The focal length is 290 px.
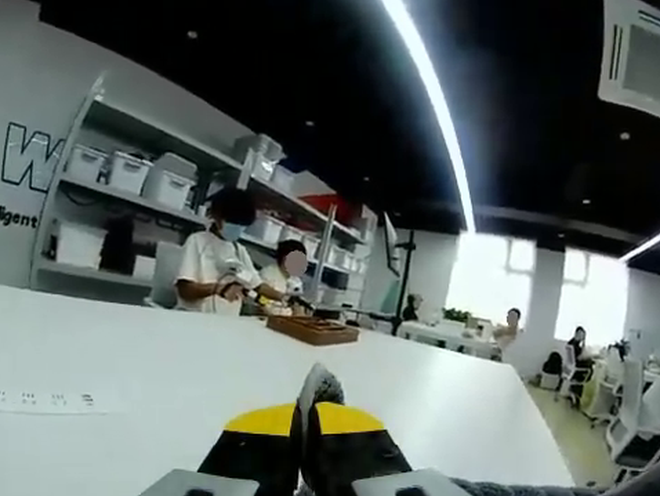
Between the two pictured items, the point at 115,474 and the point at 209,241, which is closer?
the point at 115,474

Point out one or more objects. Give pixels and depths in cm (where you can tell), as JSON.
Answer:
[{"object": "socket strip", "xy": [6, 395]}, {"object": "white table", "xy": [61, 343], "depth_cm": 31.9}, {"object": "wooden tray", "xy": [312, 330], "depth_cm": 98.7}]

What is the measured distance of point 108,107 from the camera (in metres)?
1.348

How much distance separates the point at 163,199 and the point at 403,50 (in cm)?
218.3

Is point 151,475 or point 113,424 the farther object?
point 113,424

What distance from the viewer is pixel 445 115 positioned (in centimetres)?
218.6

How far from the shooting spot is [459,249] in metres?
5.533

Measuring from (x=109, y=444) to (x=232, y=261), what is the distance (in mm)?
1313

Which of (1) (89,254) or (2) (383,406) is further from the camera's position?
(1) (89,254)

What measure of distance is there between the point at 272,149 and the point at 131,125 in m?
1.416

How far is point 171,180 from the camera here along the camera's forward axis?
1.844 m

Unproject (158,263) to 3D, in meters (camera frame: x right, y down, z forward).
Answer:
(-0.939, 0.069, 1.405)

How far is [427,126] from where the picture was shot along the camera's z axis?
2905 mm

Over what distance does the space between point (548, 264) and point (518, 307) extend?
1.091 meters

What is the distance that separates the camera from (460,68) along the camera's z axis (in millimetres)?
1977

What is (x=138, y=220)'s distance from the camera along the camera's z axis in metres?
2.203

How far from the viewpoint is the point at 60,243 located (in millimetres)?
1297

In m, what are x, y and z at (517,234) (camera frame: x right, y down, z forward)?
(3.740, -0.351, 4.960)
